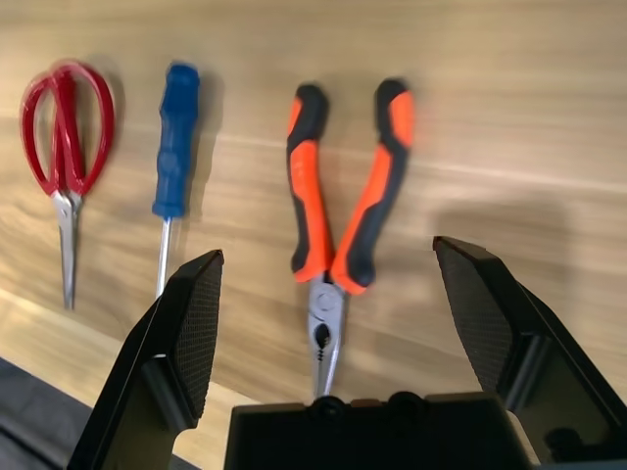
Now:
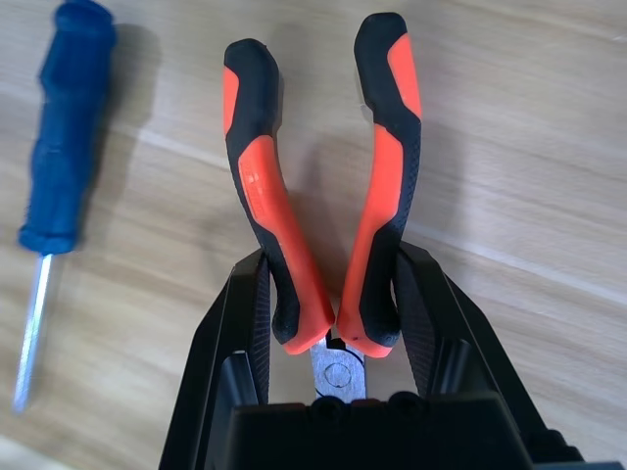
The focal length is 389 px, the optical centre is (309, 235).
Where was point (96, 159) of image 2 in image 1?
[193, 157]
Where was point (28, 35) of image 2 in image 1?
[151, 91]
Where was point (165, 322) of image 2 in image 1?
[241, 256]
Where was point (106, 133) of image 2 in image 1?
[198, 140]
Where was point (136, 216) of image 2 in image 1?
[219, 189]
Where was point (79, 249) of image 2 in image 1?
[186, 216]
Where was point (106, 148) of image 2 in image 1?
[198, 149]
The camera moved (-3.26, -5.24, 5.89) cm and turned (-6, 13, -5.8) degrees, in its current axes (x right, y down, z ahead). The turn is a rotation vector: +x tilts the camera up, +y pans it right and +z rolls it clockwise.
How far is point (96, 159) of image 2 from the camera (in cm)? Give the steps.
In image 1: (193, 157)
Lens distortion: small
Corrected for the turn = (193, 157) rotated by (6, -13, 5.8) degrees = (95, 85)
Disparity in y = 85 - 159 = -74 px
Pixels from centre = 85 - 235 = -150 px
Depth = (focal length · move down - pixels from centre · move ahead) / disparity = (389 · (-5.24) - (-150) · 5.89) / (-74) = (-2038.36 - (-883.5)) / (-74) = -1154.86 / (-74) = 15.6 cm
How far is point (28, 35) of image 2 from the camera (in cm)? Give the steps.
In image 1: (151, 91)
Lens distortion: small
Corrected for the turn = (151, 91) rotated by (6, -13, 5.8) degrees = (45, -4)
Disparity in y = -4 - 35 = -39 px
Pixels from centre = -4 - 235 = -239 px
Depth = (focal length · move down - pixels from centre · move ahead) / disparity = (389 · (-5.24) - (-239) · 5.89) / (-39) = (-2038.36 - (-1407.71)) / (-39) = -630.65 / (-39) = 16.2 cm
